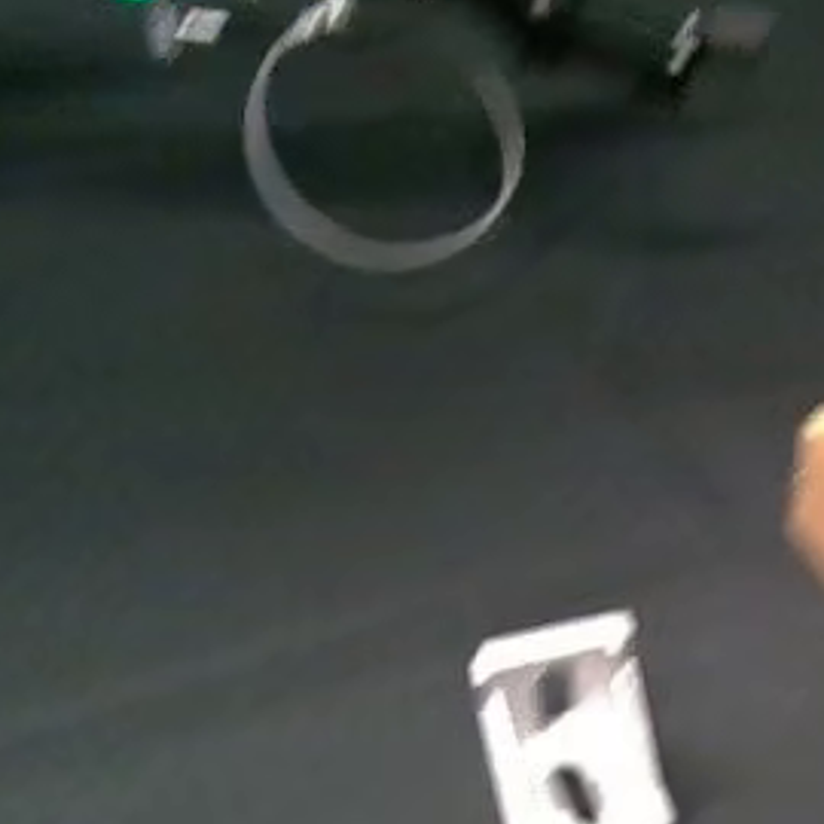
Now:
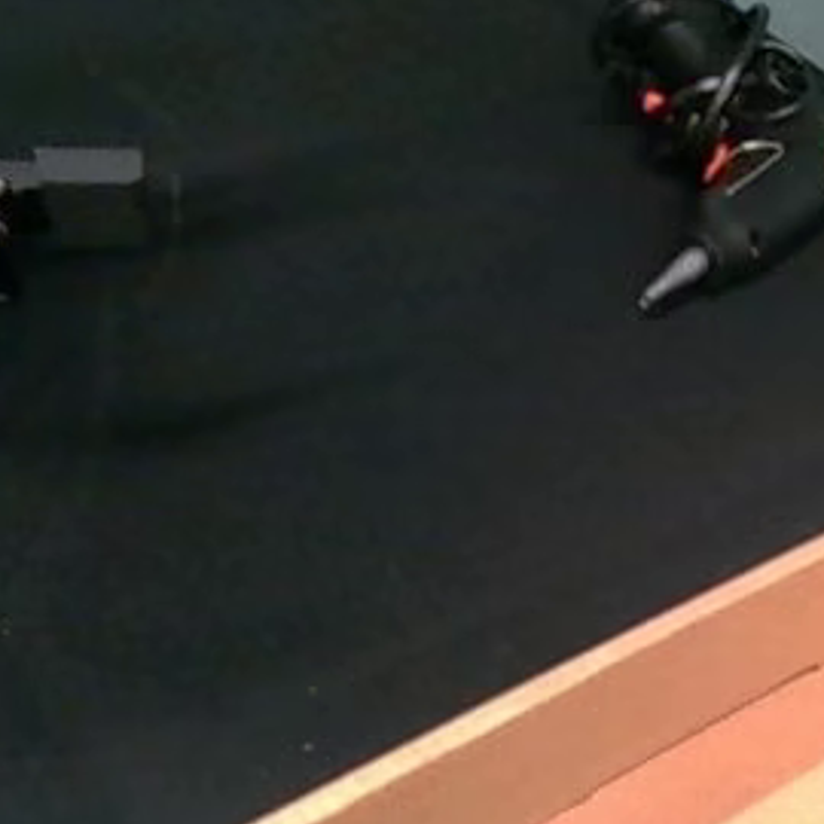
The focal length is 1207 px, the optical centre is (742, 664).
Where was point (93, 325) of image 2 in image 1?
[620, 176]
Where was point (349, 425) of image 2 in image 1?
[800, 256]
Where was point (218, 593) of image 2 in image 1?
[727, 339]
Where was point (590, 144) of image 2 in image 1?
out of view
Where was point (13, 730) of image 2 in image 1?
[612, 394]
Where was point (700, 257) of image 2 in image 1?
out of view
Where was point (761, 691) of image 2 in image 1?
out of view
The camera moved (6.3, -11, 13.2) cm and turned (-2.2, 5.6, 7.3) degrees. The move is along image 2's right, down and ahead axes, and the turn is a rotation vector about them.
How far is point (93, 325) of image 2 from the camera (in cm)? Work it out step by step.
Match in image 1: (620, 176)
Lens distortion: small
Corrected for the turn = (620, 176) rotated by (2.2, -5.6, -7.3) degrees = (430, 140)
Parallax in x = 430 - 93 = 337 px
Pixels from centre = 430 - 742 = -312 px
Depth = (focal length * move right - pixels from centre * move ahead) / parallax = (1207 * 6.3 - (-312) * 13.2) / 337 = (7604.1 - (-4118.4)) / 337 = 11722.5 / 337 = 34.8 cm
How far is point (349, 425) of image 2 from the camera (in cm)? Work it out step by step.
Match in image 1: (800, 256)
Lens distortion: small
Corrected for the turn = (800, 256) rotated by (2.2, -5.6, -7.3) degrees = (626, 206)
Parallax in x = 626 - 349 = 277 px
Pixels from centre = 626 - 742 = -116 px
Depth = (focal length * move right - pixels from centre * move ahead) / parallax = (1207 * 6.3 - (-116) * 13.2) / 277 = (7604.1 - (-1531.2)) / 277 = 9135.3 / 277 = 33.0 cm
